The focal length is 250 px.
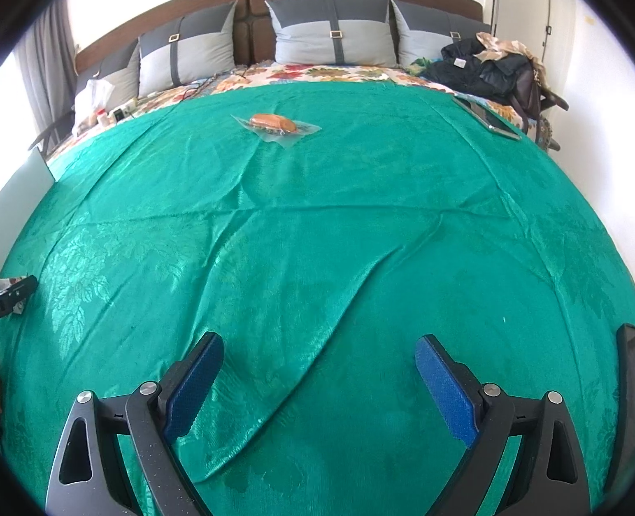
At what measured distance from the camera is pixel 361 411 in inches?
3.97

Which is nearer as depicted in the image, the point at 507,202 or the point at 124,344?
the point at 124,344

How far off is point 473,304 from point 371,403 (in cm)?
8.5

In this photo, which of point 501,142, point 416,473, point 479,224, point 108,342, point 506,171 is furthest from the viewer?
point 501,142

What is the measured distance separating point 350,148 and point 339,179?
0.06 meters

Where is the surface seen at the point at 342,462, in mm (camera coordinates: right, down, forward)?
(11, 92, 86)

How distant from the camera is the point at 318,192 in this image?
0.19m

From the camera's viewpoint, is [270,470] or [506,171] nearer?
[270,470]

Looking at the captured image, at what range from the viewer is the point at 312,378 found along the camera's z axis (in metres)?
0.11

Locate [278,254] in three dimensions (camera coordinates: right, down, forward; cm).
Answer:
(-2.4, -0.3, 15.7)

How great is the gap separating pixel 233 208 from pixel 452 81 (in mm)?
1063

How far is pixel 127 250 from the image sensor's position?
165 mm

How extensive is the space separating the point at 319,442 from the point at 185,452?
2.67 inches

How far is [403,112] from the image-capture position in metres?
0.31

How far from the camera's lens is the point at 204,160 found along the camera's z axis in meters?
0.24

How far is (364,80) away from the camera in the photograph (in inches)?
27.14

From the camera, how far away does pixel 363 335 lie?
12.4cm

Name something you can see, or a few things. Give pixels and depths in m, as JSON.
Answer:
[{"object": "flat tablet", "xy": [487, 118], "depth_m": 0.322}, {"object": "bedspread", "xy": [320, 248], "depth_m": 0.159}]
